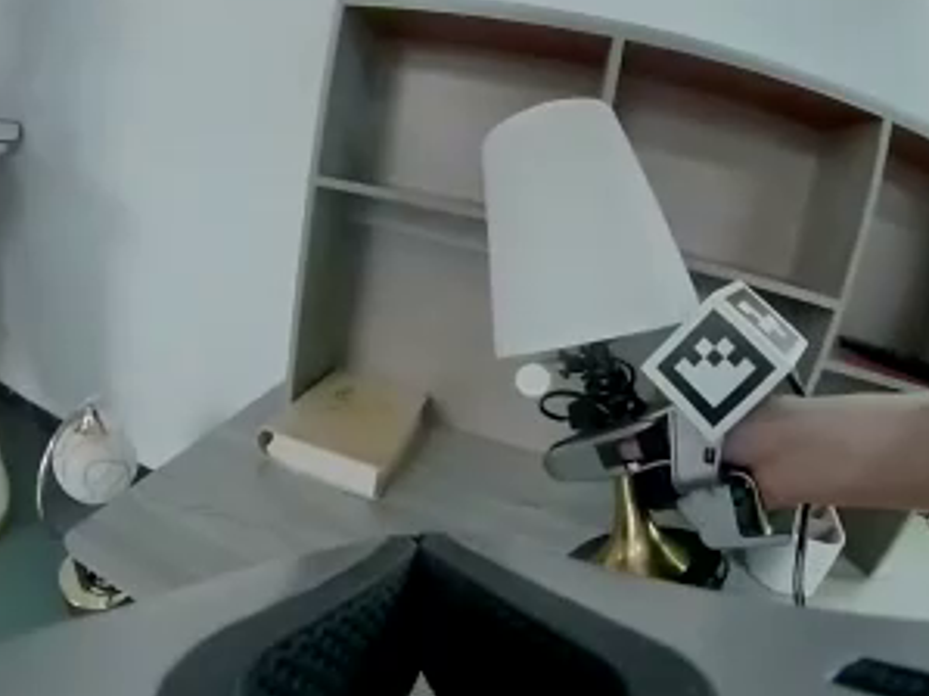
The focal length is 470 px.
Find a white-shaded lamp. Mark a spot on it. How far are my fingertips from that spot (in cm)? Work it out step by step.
Where the fingertips would meet: pixel (435, 532), depth ≈ 11.0 cm
White-shaded lamp: pixel (588, 265), depth ≈ 30.4 cm
Forward = object depth - fingertip depth = 30.4 - 11.0 = 19.4 cm
Right of the fingertips ≈ 11.8 cm
Down from the fingertips ≈ -8.8 cm
Straight-line distance = √(forward² + right² + down²) = √(19.4² + 11.8² + (-8.8)²) = 24.4 cm
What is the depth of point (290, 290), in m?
0.756
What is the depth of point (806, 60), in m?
0.454
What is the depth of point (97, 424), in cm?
64.6
